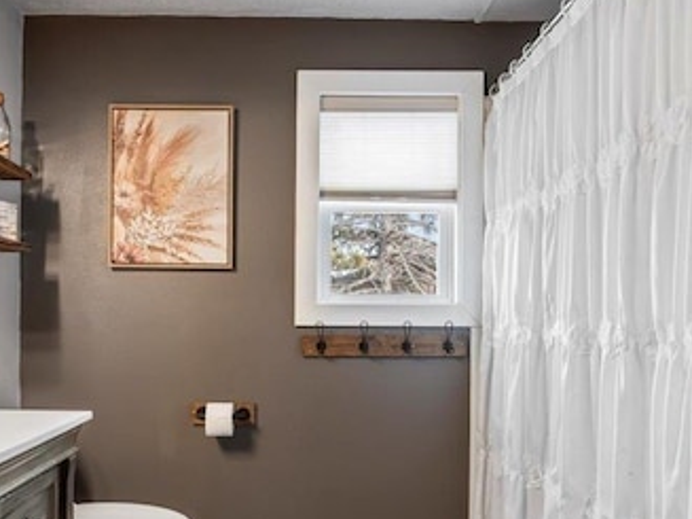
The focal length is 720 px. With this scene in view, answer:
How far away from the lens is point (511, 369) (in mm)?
2476

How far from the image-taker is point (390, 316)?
291cm

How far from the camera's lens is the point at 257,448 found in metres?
2.82

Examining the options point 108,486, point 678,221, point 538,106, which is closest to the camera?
point 678,221

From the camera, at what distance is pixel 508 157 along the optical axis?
264 centimetres

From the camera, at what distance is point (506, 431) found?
2462mm

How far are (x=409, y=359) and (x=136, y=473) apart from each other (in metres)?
1.19

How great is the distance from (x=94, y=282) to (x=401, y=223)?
4.13 ft

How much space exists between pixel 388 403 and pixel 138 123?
150 cm

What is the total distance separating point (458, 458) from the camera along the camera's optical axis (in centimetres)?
291

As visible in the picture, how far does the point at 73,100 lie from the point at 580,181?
198cm

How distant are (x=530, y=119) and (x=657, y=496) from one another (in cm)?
131

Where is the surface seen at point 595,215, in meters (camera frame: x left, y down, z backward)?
(-0.60, -0.10, -1.85)

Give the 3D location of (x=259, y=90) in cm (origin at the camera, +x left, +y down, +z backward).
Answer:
(36, -67, -294)

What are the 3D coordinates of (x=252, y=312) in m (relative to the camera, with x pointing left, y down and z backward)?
(0.38, 0.21, -2.86)

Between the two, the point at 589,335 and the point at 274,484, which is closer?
the point at 589,335

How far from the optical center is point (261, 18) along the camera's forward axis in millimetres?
2963

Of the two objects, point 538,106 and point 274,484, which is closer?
point 538,106

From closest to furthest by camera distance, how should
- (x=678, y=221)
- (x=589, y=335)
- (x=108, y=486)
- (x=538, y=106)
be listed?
(x=678, y=221) < (x=589, y=335) < (x=538, y=106) < (x=108, y=486)

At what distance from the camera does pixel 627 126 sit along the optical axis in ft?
5.45

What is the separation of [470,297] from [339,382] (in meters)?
0.62

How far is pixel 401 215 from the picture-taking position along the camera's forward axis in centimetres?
299

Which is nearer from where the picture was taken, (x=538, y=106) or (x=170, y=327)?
(x=538, y=106)
